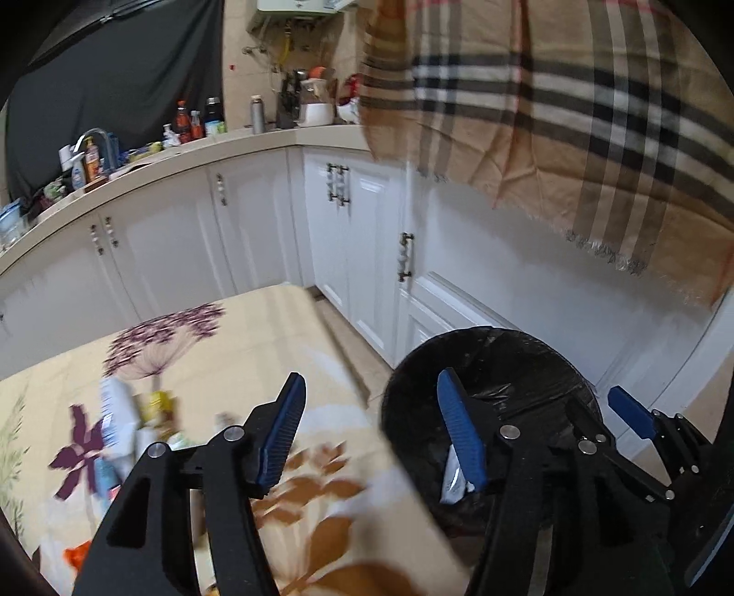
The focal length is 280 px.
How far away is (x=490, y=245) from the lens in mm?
418

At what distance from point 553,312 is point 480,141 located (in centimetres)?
26.2

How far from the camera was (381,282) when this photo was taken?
75.1cm

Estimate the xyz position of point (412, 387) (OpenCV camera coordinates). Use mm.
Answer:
(52, 100, 339)

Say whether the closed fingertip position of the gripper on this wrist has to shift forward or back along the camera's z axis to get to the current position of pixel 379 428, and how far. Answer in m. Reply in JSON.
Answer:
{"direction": "forward", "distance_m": 0.053}

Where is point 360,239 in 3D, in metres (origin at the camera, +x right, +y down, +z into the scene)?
(-0.030, -0.191, 0.770)

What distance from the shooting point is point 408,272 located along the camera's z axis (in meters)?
0.624

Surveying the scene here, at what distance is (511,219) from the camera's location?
0.367m

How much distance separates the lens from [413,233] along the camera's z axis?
1.878 feet

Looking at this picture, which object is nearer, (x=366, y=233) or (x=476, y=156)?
(x=476, y=156)

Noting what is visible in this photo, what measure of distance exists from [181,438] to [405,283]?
1.886 feet

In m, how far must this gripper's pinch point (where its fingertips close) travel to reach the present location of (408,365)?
0.211

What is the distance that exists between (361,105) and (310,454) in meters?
0.480

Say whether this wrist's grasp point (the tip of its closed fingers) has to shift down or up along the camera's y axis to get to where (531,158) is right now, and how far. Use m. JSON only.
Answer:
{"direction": "up", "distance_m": 0.207}

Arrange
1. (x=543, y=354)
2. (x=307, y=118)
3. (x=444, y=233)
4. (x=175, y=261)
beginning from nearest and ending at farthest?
(x=543, y=354)
(x=444, y=233)
(x=175, y=261)
(x=307, y=118)

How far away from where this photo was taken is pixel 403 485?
0.484 ft

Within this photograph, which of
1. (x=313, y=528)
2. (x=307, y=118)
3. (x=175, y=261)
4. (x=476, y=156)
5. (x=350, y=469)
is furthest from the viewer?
(x=307, y=118)

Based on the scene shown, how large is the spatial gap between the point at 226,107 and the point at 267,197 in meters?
0.714

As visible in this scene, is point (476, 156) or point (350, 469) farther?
point (476, 156)

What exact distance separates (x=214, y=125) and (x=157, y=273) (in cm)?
84.9

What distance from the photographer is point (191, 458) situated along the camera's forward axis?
0.066 m

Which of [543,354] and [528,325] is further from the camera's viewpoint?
[528,325]

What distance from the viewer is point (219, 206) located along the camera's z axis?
0.841 meters

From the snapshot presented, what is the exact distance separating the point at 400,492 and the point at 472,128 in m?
0.395

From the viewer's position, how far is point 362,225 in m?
0.733

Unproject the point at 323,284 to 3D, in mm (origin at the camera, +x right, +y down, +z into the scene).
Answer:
(-203, -99, 1179)

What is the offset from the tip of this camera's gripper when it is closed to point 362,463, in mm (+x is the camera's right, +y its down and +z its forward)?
(-5, 64, 29)
